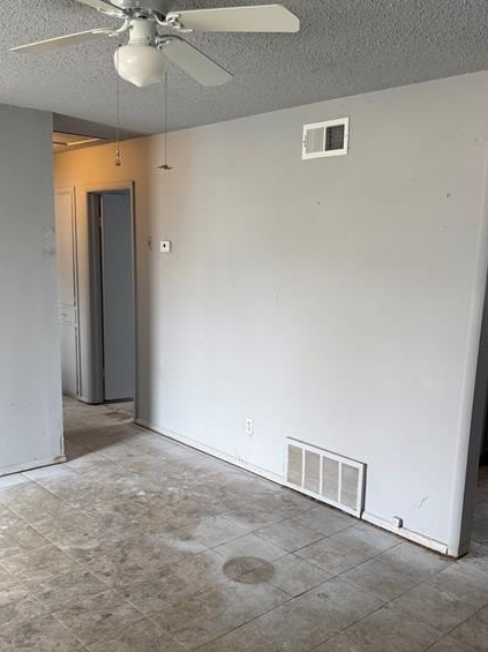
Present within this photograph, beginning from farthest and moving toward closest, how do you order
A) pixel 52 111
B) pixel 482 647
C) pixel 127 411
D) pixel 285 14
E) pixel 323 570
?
pixel 127 411, pixel 52 111, pixel 323 570, pixel 482 647, pixel 285 14

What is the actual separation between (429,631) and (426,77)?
8.46 feet

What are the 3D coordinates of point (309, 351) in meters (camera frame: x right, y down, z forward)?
(0.42, 0.16, 3.84)

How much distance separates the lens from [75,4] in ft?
7.32

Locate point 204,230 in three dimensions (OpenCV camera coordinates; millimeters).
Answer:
(-293, -706, 4573)

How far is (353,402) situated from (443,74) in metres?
1.78

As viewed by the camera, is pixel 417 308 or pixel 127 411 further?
pixel 127 411

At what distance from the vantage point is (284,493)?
12.9 feet

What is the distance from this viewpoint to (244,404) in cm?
437

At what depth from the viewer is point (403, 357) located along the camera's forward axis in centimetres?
333

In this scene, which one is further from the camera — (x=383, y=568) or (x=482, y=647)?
(x=383, y=568)

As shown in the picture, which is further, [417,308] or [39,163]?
[39,163]

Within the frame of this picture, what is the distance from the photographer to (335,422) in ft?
12.2

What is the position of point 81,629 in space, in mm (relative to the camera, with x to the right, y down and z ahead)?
(-680, 1268, 2442)

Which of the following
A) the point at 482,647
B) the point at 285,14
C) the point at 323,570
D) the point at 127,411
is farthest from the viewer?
the point at 127,411

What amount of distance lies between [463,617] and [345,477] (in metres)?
1.15

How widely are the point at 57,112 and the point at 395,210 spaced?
7.60 feet

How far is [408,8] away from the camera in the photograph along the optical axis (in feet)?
7.22

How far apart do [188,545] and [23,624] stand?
3.18ft

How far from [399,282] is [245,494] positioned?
1.68 meters

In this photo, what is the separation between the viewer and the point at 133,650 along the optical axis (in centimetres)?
232

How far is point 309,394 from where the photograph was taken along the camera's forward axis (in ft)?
12.7

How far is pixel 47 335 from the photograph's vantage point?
4.28 meters
